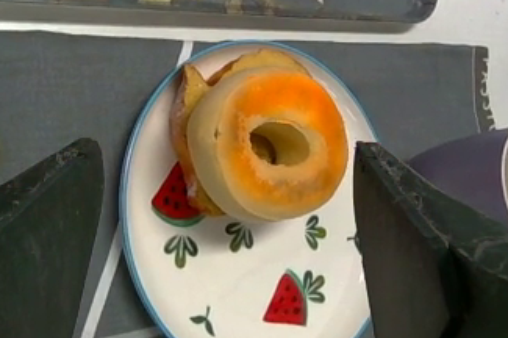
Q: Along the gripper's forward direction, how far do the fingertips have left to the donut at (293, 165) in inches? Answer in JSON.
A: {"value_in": 3.8}
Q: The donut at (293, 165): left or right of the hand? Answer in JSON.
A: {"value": "right"}
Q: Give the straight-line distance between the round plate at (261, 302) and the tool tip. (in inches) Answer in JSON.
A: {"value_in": 9.7}
